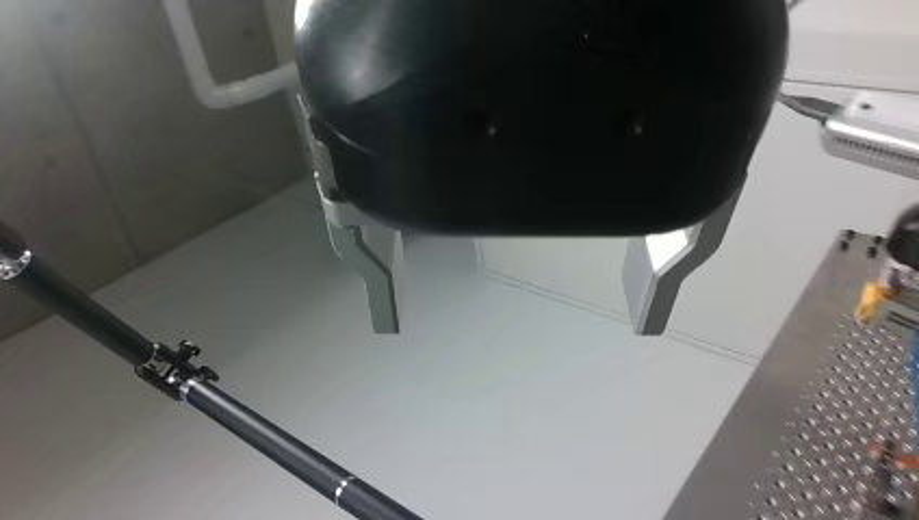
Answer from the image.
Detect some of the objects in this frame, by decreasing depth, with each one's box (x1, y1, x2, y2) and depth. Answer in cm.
1. white pipe: [163, 0, 299, 108]; 184.3 cm
2. black tripod pole: [0, 223, 420, 520]; 75.0 cm
3. silver metal device: [0, 249, 33, 282]; 61.2 cm
4. perforated metal plate: [665, 234, 917, 520]; 56.0 cm
5. yellow plastic part: [854, 282, 895, 323]; 43.9 cm
6. silver metal device: [821, 91, 919, 180]; 33.5 cm

